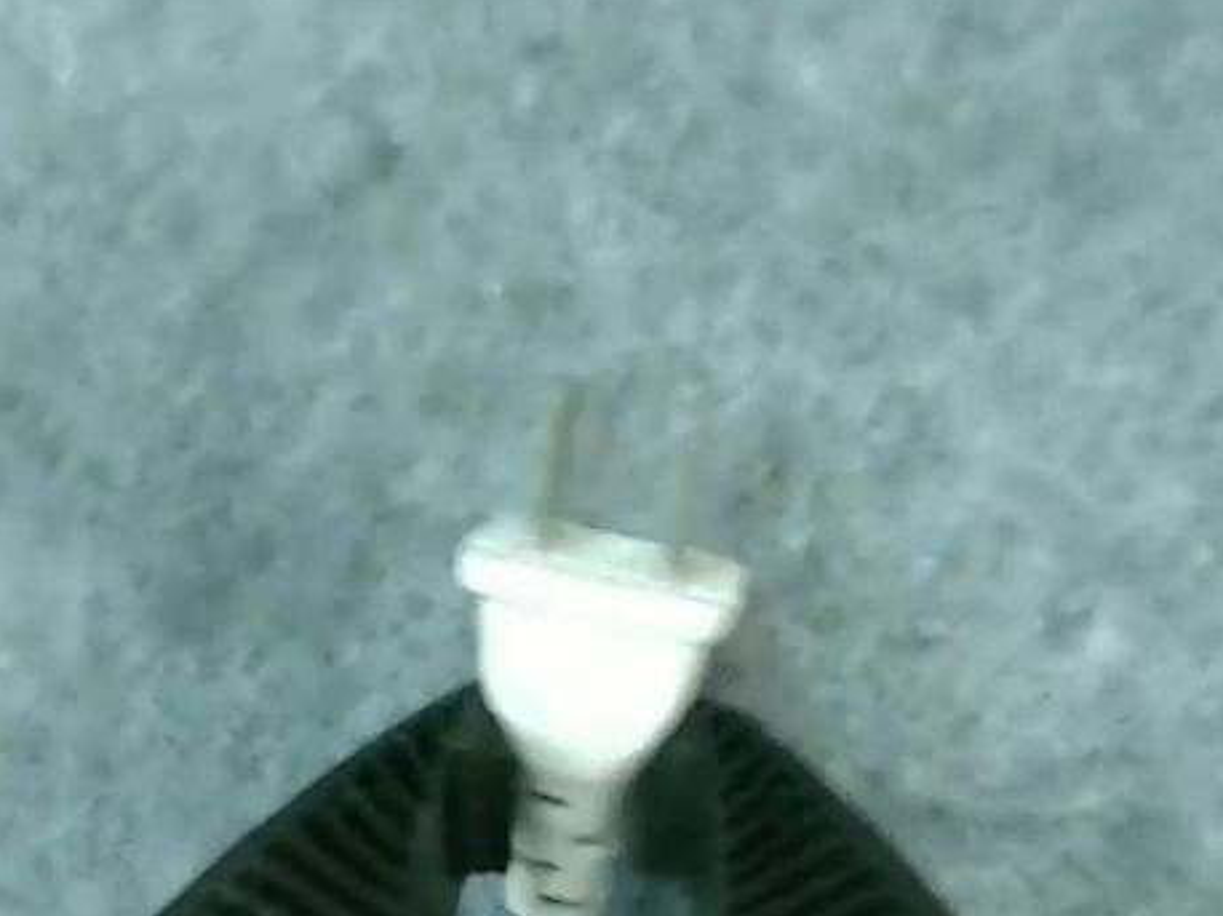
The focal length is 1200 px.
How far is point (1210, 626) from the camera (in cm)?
9.8
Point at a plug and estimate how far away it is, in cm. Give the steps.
Position in the image: (599, 623)
Opposite edges: (475, 623), (679, 718)
Apparent span = sqrt((679 - 475)^2 + (718 - 623)^2) = 225 px
Actual span: about 2.0 cm
Distance from the camera = focal length * actual span / apparent span = 1200 * 2.0 / 225 = 10.7 cm
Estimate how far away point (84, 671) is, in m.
0.133
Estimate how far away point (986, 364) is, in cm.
9.6
